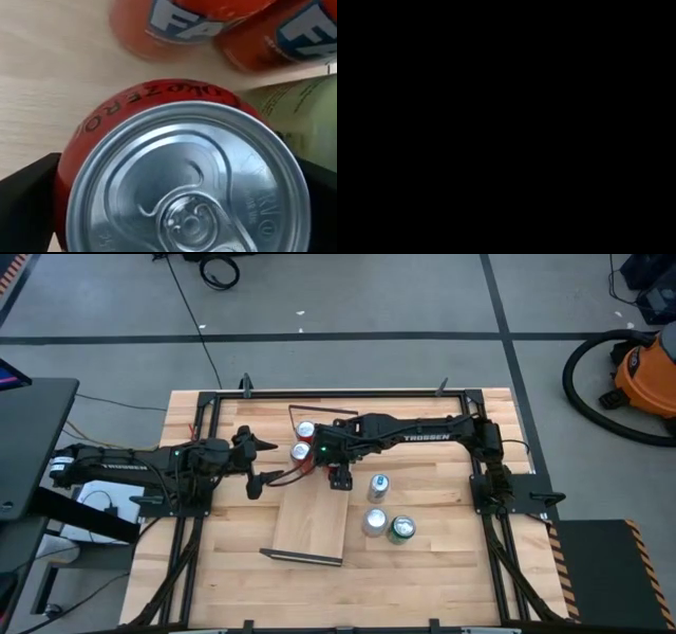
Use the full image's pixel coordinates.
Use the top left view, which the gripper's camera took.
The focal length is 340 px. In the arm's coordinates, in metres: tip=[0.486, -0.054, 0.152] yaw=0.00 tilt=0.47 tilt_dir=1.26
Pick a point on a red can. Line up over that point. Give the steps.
Red can: at (183, 197)
Spot straight below the gripper: (172, 163)
Gap right in the picture ≈ -0.006 m (measured in the arm's xy plane; from this camera angle, the point appears right of the landing spot)
Gap up in the picture ≈ -0.005 m
Picture right, in the arm's axes = (cos(yaw), sin(yaw)) = (cos(0.00), sin(0.00)) = (1.000, 0.000)
Picture up, in the arm's axes = (-sin(yaw), cos(yaw)) = (0.000, 1.000)
Move = gap right × picture right + gap up × picture up = -0.006 × (1.000, 0.000) + (-0.005) × (0.000, 1.000) = (-0.006, -0.005) m
New position = tip + move = (0.486, -0.054) + (-0.006, -0.005) = (0.480, -0.059) m
Length of the move = √((-0.006)² + (-0.005)²) = 0.008 m
Already lined up (within 0.02 m)? 0.008 < 0.02, so yes
